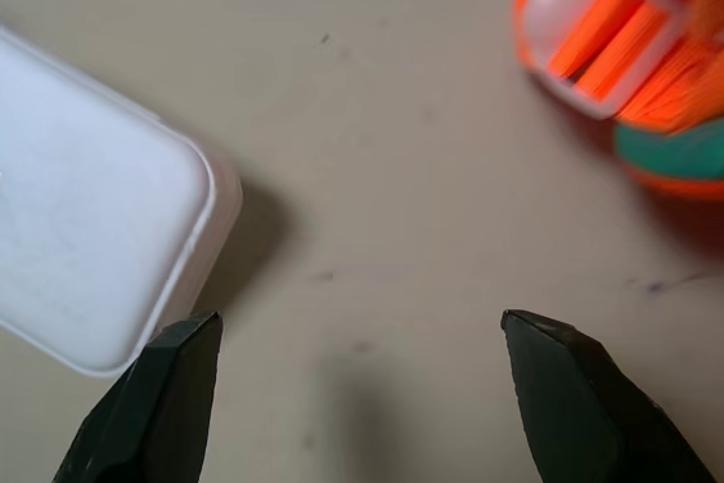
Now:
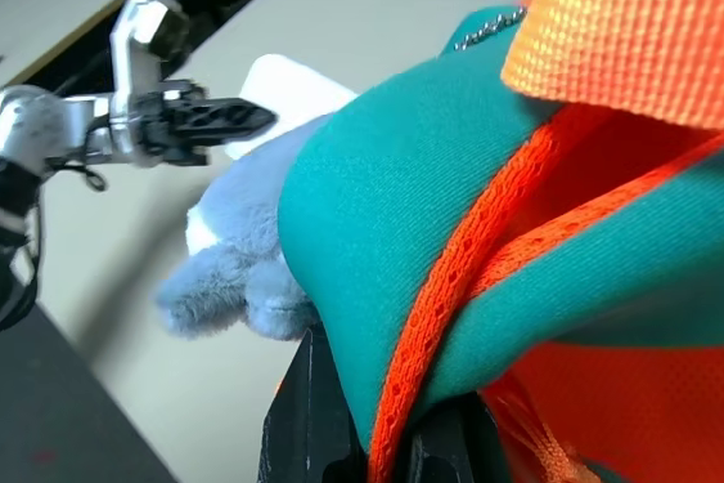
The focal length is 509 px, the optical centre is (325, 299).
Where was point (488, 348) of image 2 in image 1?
moved
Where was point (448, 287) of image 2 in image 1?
moved
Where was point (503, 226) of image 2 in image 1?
moved
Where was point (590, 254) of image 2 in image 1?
moved
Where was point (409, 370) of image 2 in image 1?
moved
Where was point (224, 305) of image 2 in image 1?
out of view
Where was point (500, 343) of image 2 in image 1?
moved
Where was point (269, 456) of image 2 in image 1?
on the gripper
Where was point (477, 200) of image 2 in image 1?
out of view
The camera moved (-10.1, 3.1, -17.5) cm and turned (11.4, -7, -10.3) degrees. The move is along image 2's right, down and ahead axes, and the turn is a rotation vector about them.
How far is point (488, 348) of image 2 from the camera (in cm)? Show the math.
Same point in image 1: it moved, so can't triangulate
Estimated depth: about 7.4 cm
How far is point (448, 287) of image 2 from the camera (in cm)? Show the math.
Same point in image 1: it moved, so can't triangulate
Estimated depth: about 7.3 cm
